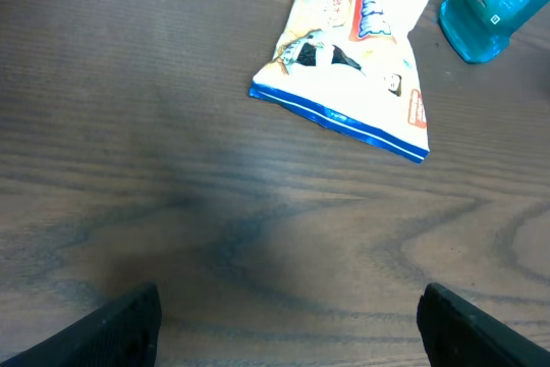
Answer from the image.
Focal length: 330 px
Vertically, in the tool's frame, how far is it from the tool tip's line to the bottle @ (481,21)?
74 mm up
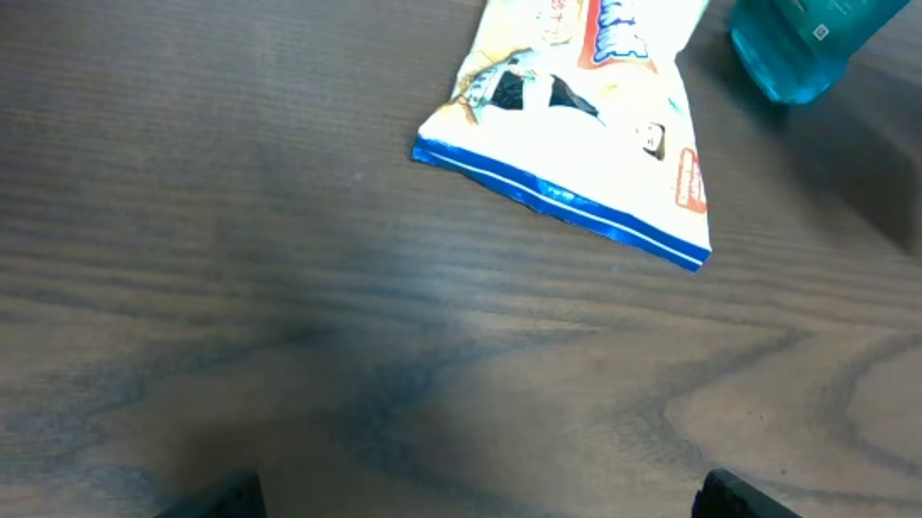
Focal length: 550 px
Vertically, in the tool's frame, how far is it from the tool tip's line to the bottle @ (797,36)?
73 mm up
